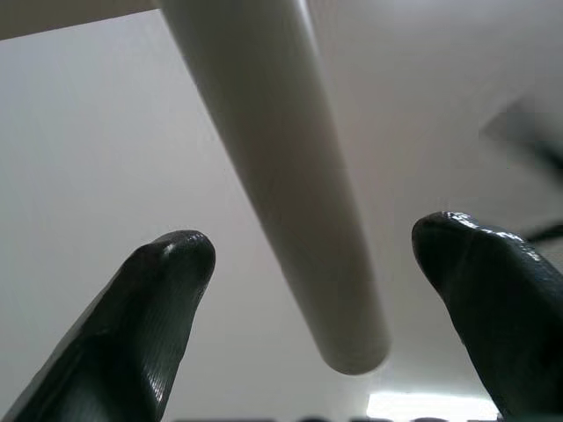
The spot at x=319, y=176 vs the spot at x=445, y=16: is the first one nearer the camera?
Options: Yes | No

Yes

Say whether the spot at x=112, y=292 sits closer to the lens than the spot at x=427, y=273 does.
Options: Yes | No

Yes

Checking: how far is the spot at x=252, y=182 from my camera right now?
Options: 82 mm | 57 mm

82 mm

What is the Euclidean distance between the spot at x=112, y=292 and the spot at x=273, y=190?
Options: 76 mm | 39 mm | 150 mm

39 mm

